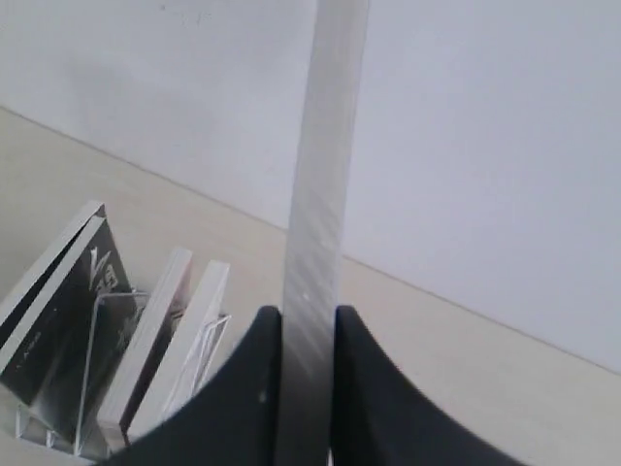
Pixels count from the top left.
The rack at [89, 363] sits 18.9 inches from the camera.
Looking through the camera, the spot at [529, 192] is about 18.9 inches away.
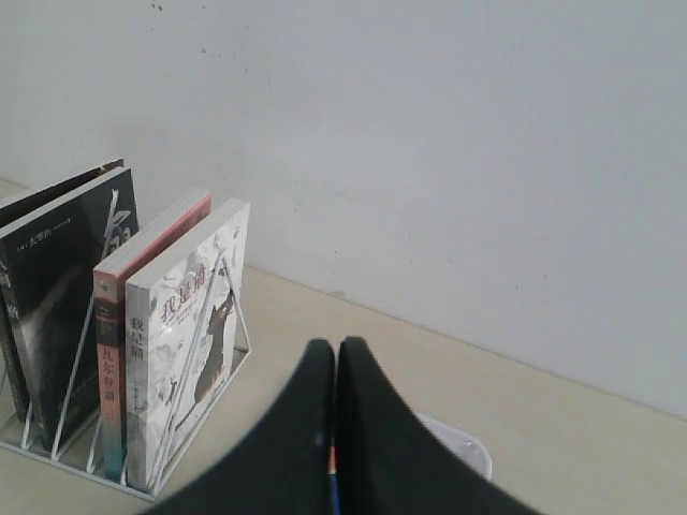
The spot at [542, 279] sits 23.5 inches from the camera.
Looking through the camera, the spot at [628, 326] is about 23.0 inches away.
